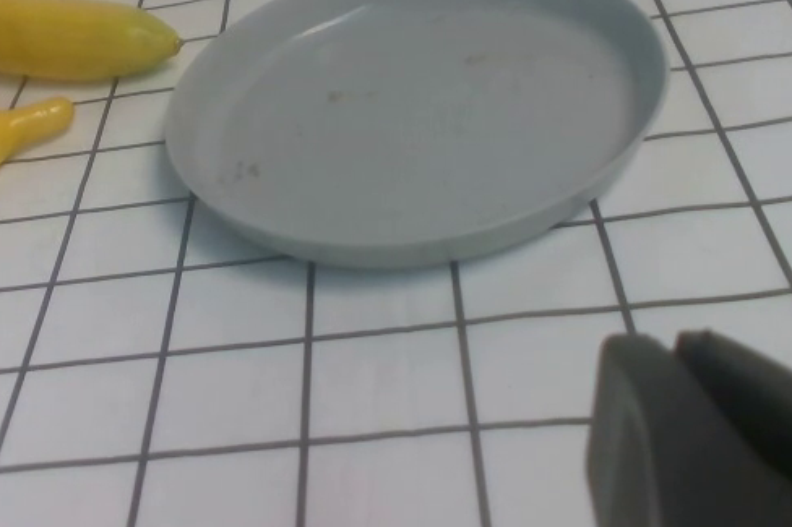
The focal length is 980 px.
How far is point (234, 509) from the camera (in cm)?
27.3
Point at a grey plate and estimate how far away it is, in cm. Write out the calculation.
Pixel: (429, 112)
Edges: (165, 146), (665, 79)
Size in the image = sqrt((665 - 165)^2 + (146 - 79)^2) = 504 px
Physical size ≈ 18.4 cm
Distance from the camera = focal length * physical size / size in the image = 980 * 18.4 / 504 = 35.8 cm
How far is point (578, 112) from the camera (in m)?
0.367
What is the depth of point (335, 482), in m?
0.273
